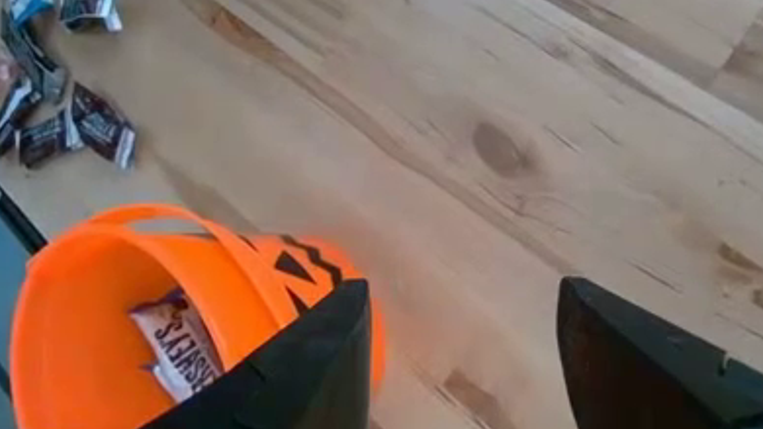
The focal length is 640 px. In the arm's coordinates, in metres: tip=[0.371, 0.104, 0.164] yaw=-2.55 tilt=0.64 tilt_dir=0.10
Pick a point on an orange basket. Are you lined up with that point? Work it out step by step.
Orange basket: pixel (255, 277)
Spot straight below the gripper: (675, 216)
Gap right in the image ≈ -0.137 m
Gap up in the image ≈ -0.024 m
Image right, in the arm's axes = (cos(yaw), sin(yaw)) = (cos(-2.55), sin(-2.55)) = (-0.830, -0.558)
Image up, in the arm's axes = (-sin(yaw), cos(yaw)) = (0.558, -0.830)
Move = gap right × image right + gap up × image up = -0.137 × (-0.830, -0.558) + (-0.024) × (0.558, -0.830) = (0.100, 0.096) m
New position = tip + move = (0.371, 0.104) + (0.100, 0.096) = (0.471, 0.200) m
Distance to move = √(0.100² + 0.096²) = 0.139 m
Lined up (within 0.02 m)? 0.139 ≥ 0.02, so no
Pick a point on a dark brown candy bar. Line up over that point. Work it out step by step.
Dark brown candy bar: pixel (108, 134)
Spot straight below the gripper: (675, 216)
Gap right in the image ≈ -0.344 m
Gap up in the image ≈ 0.036 m
Image right, in the arm's axes = (cos(yaw), sin(yaw)) = (cos(-2.55), sin(-2.55)) = (-0.830, -0.558)
Image up, in the arm's axes = (-sin(yaw), cos(yaw)) = (0.558, -0.830)
Move = gap right × image right + gap up × image up = -0.344 × (-0.830, -0.558) + 0.036 × (0.558, -0.830) = (0.306, 0.162) m
New position = tip + move = (0.371, 0.104) + (0.306, 0.162) = (0.677, 0.266) m
Distance to move = √(0.306² + 0.162²) = 0.346 m
Lined up before moving (within 0.02 m)? 0.346 ≥ 0.02, so no
